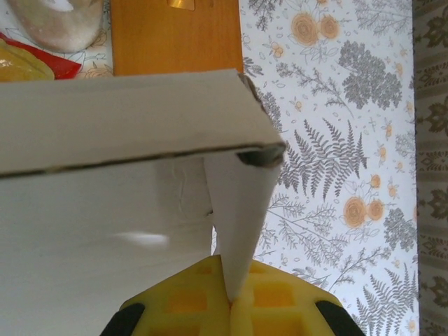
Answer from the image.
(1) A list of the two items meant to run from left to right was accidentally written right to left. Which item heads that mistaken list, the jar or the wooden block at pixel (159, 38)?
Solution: The wooden block
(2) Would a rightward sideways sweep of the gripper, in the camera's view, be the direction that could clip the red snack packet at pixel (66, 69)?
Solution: No
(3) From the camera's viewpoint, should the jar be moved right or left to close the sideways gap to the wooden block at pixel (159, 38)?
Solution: Right
